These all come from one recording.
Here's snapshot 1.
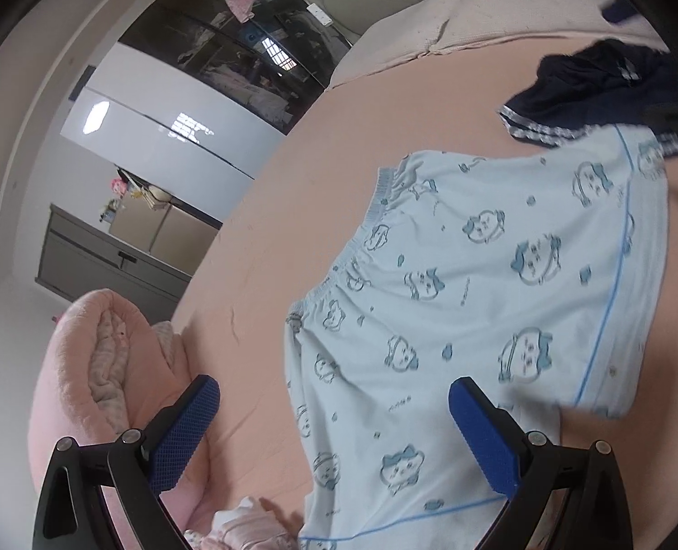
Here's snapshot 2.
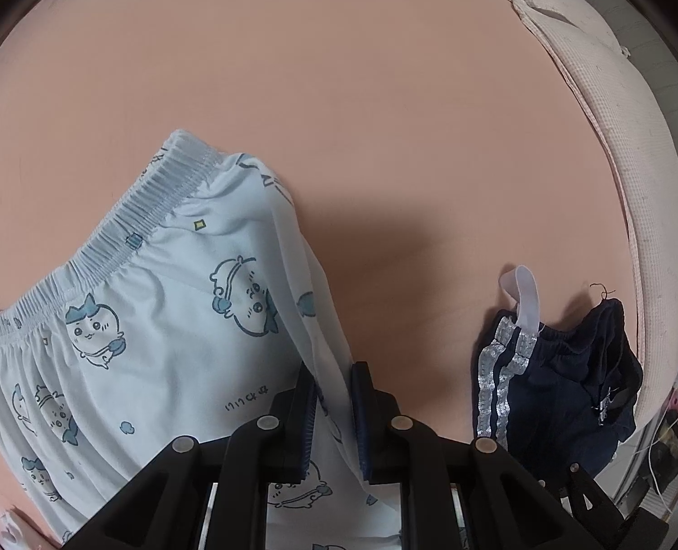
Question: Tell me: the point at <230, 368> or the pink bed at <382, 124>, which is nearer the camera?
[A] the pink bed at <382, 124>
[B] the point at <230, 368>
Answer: B

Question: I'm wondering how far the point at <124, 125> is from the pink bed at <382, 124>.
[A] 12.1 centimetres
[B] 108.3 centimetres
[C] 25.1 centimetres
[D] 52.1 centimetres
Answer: A

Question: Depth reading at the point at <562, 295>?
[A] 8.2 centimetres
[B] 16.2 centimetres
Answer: B

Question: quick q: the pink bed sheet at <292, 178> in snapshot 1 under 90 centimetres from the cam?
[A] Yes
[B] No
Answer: A

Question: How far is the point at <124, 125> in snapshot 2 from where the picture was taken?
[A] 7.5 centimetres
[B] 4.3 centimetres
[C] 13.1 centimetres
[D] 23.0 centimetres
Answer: A

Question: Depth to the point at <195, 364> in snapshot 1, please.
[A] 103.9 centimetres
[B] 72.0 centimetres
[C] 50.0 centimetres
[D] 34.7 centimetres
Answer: C

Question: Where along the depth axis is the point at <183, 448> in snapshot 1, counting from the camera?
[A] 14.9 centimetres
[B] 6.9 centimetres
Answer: B

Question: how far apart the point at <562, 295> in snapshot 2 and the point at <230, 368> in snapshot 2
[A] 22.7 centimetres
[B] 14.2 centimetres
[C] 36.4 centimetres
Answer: A

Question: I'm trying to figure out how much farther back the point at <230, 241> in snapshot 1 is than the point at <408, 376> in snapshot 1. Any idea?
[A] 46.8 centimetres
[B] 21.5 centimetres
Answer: A

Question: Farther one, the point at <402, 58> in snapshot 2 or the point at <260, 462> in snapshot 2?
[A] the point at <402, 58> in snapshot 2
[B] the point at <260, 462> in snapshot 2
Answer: A

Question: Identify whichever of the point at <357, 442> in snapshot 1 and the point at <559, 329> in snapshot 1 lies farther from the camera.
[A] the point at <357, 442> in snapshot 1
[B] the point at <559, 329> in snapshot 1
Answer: A

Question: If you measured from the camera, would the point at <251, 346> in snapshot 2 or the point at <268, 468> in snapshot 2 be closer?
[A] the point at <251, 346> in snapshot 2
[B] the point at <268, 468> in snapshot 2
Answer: B

